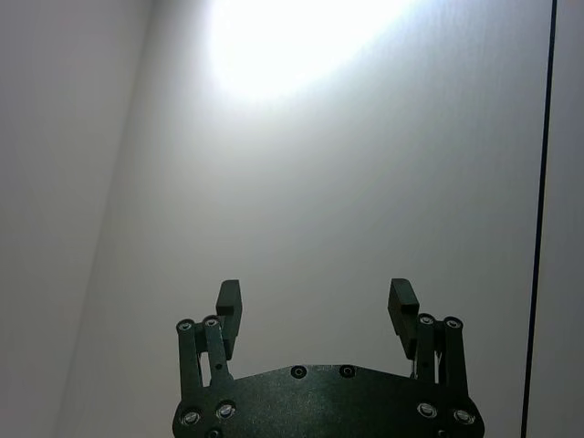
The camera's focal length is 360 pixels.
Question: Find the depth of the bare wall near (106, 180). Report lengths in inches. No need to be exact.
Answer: Close to 35 inches.

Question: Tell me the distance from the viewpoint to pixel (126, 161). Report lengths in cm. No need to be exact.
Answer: I'd say 89 centimeters.

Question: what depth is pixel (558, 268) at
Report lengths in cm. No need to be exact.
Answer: Its depth is about 36 centimeters.

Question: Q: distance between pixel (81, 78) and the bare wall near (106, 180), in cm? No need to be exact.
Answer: approx 24 centimeters

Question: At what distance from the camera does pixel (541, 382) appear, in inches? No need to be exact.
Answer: About 14 inches.

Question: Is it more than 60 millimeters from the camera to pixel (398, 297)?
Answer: Yes

